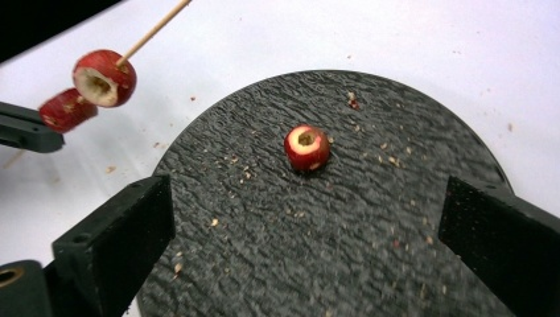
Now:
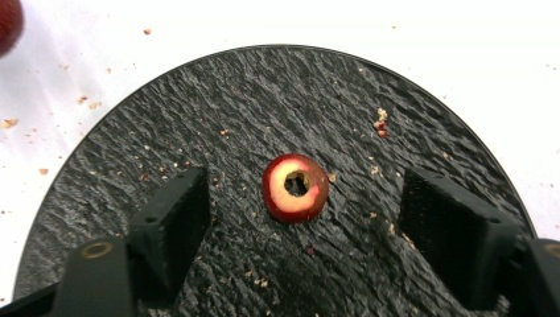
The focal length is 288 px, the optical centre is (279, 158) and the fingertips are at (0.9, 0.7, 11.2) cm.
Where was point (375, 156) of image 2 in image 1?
[355, 120]
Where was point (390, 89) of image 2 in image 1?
[352, 80]
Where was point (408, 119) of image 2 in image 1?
[368, 93]
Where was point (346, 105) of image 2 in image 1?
[327, 97]
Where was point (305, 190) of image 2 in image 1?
[312, 142]
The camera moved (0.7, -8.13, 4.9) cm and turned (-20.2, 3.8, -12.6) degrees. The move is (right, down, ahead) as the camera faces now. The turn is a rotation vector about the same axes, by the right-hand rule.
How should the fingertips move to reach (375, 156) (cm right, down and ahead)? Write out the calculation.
Match in image 1: (355, 120)
Lens distortion: small
Without the rotation = (355, 120) rotated by (20.2, -3.8, 12.6) degrees = (361, 27)
Shift in y = 27 - 156 = -129 px
Pixels from centre = 27 - 158 = -131 px
Depth = (focal length * move down - pixels from centre * move ahead) / shift = (288 * (-8.13) - (-131) * 4.9) / (-129) = (-2341.44 - (-641.9)) / (-129) = -1699.54 / (-129) = 13.2 cm
Right of the camera = (x - centre x) * depth / focal length = (375 - 279) * 13.2 / 288 = 4.4 cm
Down from the camera = (y - centre y) * depth / focal length = (156 - 158) * 13.2 / 288 = -0.1 cm
Offset = (right, down, depth) - fingertips = (4.4, -0.1, 13.2) - (0.9, 0.7, 11.2) = (3.5, -0.8, 2.0) cm
Between the fingers? no
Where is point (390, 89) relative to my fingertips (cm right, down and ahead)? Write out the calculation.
Match in image 1: (352, 80)
Lens distortion: small
Without the rotation = (352, 80) rotated by (20.2, -3.8, 12.6) degrees = (372, -22)
Shift in y = -22 - 89 = -111 px
Pixels from centre = -22 - 158 = -180 px
Depth = (focal length * move down - pixels from centre * move ahead) / shift = (288 * (-8.13) - (-180) * 4.9) / (-111) = (-2341.44 - (-882)) / (-111) = -1459.44 / (-111) = 13.1 cm
Right of the camera = (x - centre x) * depth / focal length = (390 - 279) * 13.1 / 288 = 5.0 cm
Down from the camera = (y - centre y) * depth / focal length = (89 - 158) * 13.1 / 288 = -3.1 cm
Offset = (right, down, depth) - fingertips = (5.0, -3.1, 13.1) - (0.9, 0.7, 11.2) = (4.1, -3.8, 1.9) cm
Between the fingers? no
